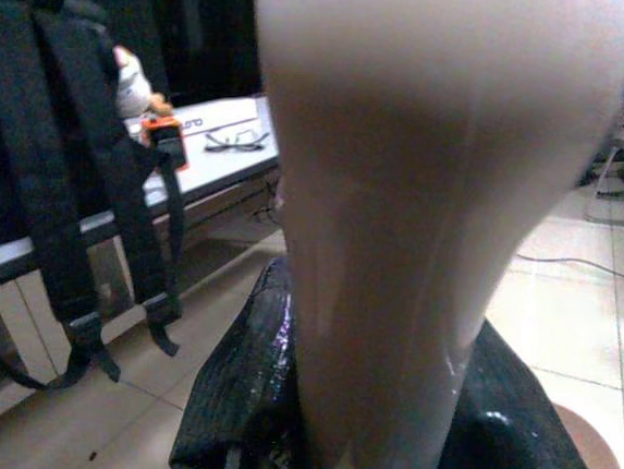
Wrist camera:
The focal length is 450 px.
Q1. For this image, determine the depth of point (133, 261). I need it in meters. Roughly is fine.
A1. 0.47 m

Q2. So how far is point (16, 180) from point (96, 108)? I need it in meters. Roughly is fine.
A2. 0.10 m

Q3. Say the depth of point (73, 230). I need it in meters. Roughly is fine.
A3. 0.42 m

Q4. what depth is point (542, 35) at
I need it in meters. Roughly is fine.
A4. 0.05 m

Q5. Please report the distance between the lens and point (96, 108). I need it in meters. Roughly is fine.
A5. 0.43 m

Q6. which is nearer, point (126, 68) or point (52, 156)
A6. point (52, 156)

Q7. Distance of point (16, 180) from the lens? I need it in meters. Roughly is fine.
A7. 0.39 m

